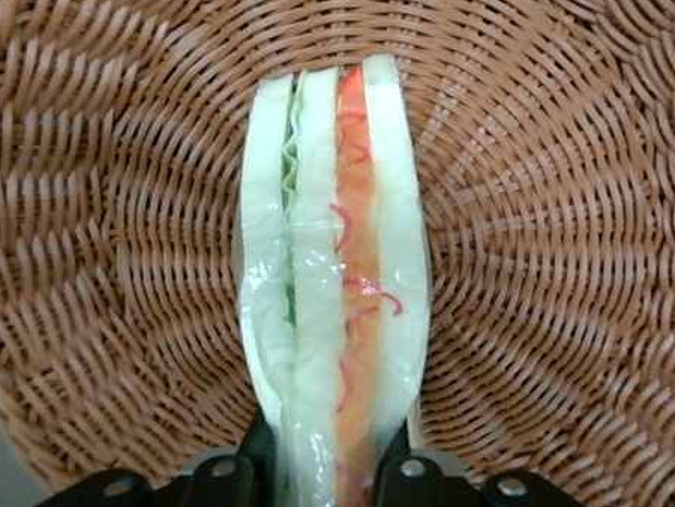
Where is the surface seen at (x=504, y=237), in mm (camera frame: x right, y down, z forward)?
(64, -6, 218)

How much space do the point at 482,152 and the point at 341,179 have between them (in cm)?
8.2

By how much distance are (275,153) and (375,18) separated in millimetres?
81

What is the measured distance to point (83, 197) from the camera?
0.233 m

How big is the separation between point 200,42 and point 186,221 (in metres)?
0.068

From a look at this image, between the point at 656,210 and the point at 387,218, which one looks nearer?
the point at 387,218

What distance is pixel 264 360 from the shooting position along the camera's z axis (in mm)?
138

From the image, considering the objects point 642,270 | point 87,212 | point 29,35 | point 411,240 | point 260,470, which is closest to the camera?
point 260,470

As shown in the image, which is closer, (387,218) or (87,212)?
(387,218)

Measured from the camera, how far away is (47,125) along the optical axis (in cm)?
21.1

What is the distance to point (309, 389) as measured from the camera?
13.4 cm

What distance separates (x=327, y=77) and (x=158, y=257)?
11.2 centimetres

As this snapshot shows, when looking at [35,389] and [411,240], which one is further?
[35,389]

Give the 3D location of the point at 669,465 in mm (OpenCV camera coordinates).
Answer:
(117, 75, 198)

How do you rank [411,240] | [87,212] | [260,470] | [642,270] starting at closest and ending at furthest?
[260,470], [411,240], [642,270], [87,212]

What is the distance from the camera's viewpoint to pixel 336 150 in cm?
15.7

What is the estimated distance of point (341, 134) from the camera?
159mm

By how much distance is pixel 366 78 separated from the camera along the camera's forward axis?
16.7 centimetres

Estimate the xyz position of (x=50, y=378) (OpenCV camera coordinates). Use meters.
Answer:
(-0.107, 0.047, 0.227)

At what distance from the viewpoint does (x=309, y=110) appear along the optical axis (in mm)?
164

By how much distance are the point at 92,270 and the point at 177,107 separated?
0.075 meters

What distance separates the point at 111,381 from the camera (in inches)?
9.55

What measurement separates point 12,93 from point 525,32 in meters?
0.177
